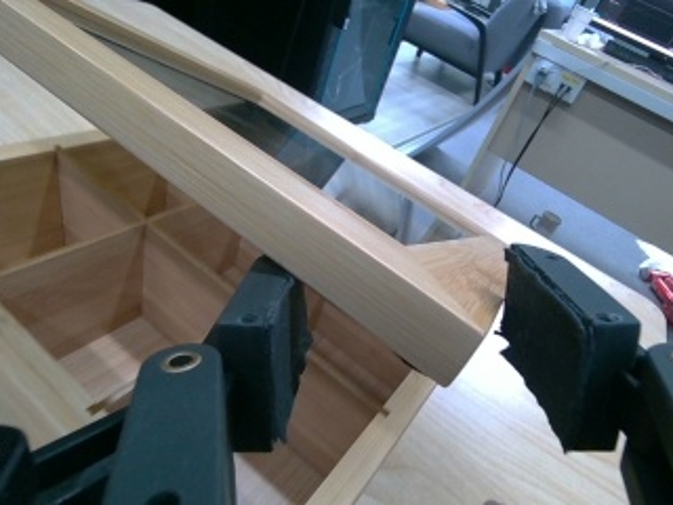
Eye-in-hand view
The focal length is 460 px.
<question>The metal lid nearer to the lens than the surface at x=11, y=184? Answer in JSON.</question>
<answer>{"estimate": null}</answer>
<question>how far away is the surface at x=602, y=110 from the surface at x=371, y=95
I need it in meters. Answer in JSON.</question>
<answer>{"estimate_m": 1.20}</answer>
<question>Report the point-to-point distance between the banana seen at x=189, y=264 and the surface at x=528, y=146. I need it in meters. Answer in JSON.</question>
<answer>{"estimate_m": null}</answer>
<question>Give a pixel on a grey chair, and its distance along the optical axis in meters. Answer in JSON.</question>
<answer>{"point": [472, 34], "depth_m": 3.04}</answer>
